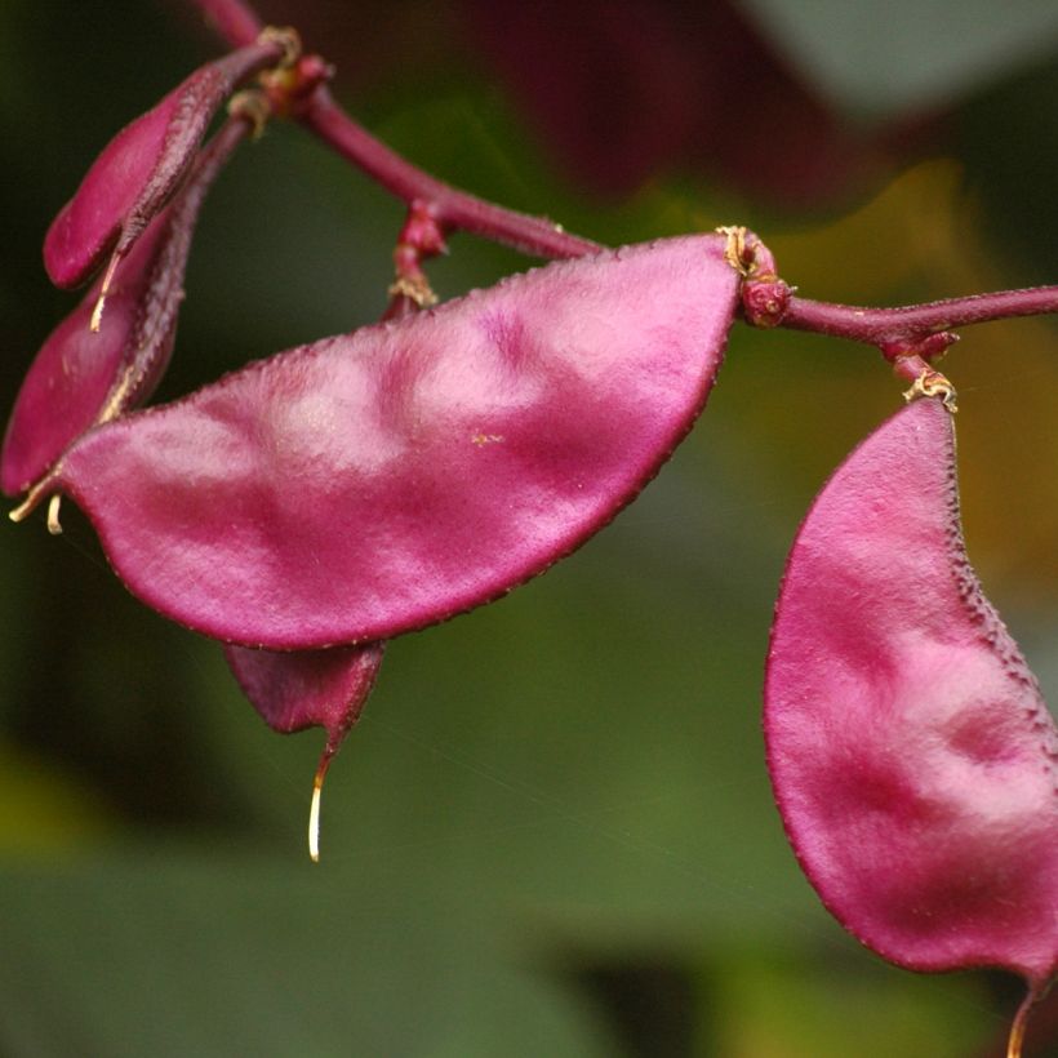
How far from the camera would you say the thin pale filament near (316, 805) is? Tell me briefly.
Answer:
Maybe 24.0 cm.
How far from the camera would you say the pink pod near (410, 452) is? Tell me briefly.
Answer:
Maybe 23.4 cm.
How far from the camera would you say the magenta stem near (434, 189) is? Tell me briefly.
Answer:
Maybe 26.3 cm.
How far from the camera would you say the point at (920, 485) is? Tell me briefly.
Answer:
Maybe 22.9 cm.
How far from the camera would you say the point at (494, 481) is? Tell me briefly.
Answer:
Maybe 23.1 cm.
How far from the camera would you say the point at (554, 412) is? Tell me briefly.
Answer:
Maybe 23.1 cm.
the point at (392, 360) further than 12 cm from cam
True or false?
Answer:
true
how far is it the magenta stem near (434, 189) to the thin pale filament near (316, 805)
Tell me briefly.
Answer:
Best guess: 6.8 cm.
